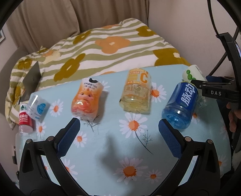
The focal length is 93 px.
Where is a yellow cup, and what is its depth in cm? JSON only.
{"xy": [138, 90], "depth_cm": 16.6}
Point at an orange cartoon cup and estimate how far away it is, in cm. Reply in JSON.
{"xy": [86, 100], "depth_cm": 17.0}
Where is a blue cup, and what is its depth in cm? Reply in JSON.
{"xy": [181, 105], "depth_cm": 13.6}
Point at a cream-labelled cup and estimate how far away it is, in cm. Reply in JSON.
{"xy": [192, 74], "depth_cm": 17.9}
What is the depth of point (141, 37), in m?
0.697
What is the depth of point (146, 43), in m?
0.632
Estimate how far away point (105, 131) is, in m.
0.186
